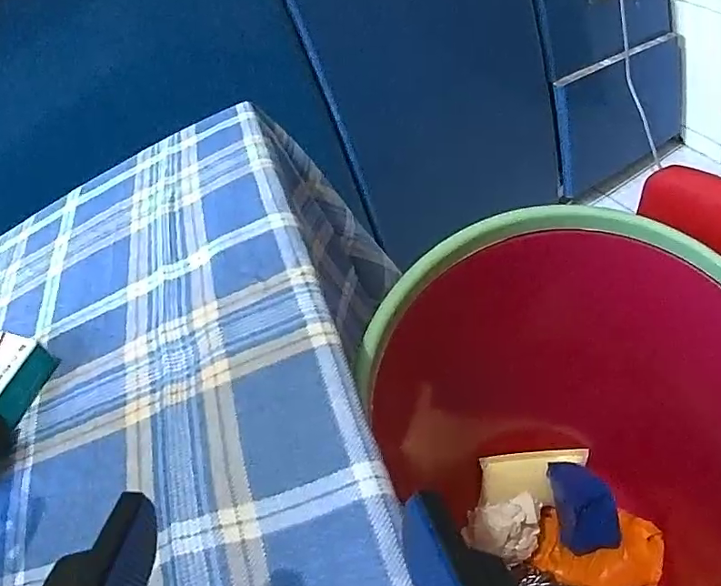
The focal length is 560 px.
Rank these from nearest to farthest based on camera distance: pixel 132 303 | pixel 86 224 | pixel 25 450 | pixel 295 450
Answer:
pixel 295 450 < pixel 25 450 < pixel 132 303 < pixel 86 224

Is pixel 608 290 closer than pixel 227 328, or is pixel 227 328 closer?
pixel 227 328

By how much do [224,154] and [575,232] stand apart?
0.227 metres

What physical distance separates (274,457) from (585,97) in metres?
0.913

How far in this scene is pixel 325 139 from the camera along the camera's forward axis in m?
0.720

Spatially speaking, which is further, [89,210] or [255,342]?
[89,210]

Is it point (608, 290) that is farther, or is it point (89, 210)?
point (89, 210)

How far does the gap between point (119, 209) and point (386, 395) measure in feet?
0.732

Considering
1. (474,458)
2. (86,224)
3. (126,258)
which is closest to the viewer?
(126,258)

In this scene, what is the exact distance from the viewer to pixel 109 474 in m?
0.196

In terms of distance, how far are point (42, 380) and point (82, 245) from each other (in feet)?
0.398

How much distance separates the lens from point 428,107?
2.516 feet

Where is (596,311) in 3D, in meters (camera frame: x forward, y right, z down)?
(0.336, 0.153, 0.008)

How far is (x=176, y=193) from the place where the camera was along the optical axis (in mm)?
339

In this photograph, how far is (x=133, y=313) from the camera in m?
0.265

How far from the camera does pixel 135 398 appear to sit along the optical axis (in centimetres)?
22.3

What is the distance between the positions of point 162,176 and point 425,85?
49.3 cm

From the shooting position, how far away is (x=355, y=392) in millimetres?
194

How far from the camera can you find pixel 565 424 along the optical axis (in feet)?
1.346

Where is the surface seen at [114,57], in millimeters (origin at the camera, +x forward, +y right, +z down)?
(535, -259, -269)

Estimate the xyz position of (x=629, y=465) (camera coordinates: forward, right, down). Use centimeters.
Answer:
(38.9, 21.6, 12.7)

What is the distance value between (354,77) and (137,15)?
0.284 meters

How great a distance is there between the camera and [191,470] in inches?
7.37
